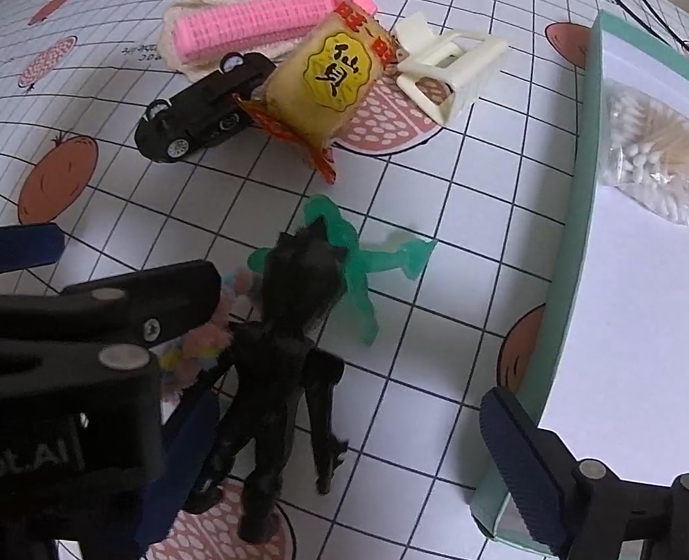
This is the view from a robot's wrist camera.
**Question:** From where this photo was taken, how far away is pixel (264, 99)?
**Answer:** 5.4in

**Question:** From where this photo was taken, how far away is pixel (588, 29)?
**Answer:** 7.8in

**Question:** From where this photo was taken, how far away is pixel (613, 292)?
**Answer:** 5.4in

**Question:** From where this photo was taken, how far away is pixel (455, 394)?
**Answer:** 5.3in

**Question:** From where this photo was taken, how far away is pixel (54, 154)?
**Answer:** 7.5in

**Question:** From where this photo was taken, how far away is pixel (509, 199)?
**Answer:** 6.2in

